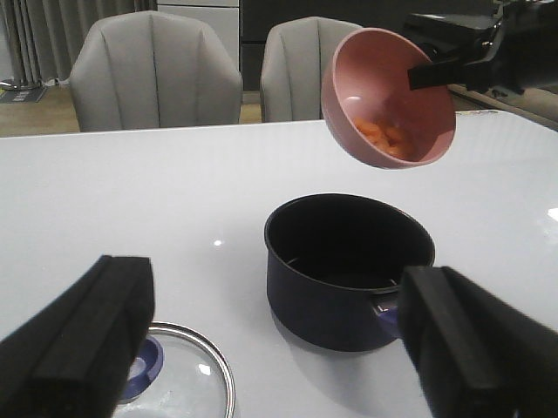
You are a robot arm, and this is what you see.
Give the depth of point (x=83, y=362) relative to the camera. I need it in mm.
76mm.
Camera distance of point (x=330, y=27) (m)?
1.299m.
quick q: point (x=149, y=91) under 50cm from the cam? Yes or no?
No.
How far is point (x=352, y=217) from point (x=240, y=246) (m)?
0.151m.
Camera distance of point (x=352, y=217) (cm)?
51.0cm.
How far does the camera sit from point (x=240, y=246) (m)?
0.555m.
